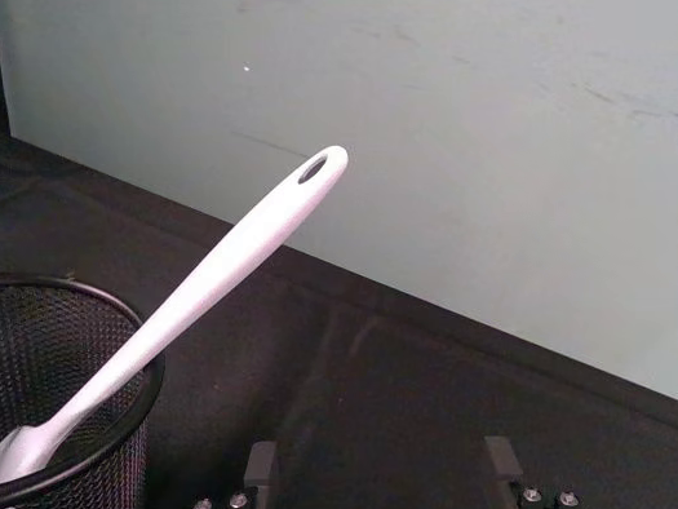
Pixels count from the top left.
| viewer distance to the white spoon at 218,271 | 14.6 cm |
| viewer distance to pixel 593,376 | 36.6 cm |
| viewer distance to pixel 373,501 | 25.8 cm |
